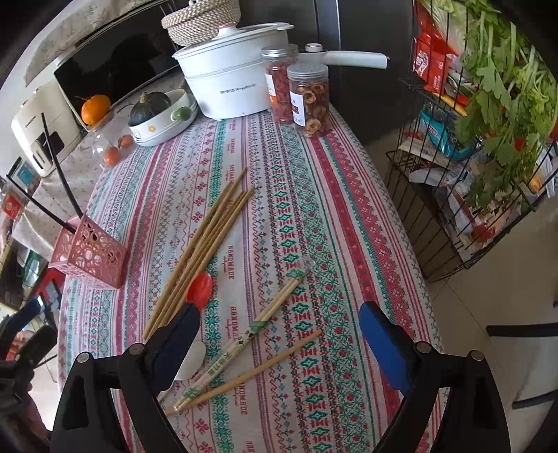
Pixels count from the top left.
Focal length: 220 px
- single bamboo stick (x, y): (264, 365)
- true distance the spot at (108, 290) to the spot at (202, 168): 241 mm.
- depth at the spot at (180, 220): 270 mm.
